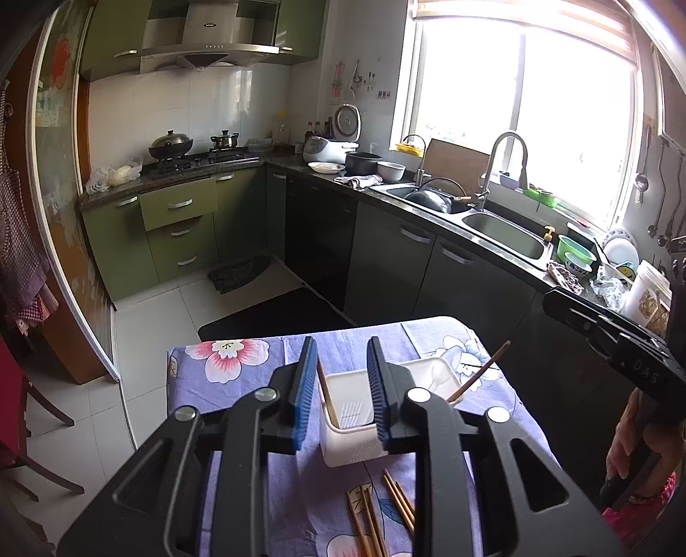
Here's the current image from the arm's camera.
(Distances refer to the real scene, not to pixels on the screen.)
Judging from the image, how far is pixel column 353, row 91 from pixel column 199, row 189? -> 1.23m
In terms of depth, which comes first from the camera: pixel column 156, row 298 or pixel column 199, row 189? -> Pixel column 199, row 189
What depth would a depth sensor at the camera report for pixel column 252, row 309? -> 1.56m
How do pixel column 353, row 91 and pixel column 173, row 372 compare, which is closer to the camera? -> Pixel column 173, row 372
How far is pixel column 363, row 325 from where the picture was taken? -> 1.40m
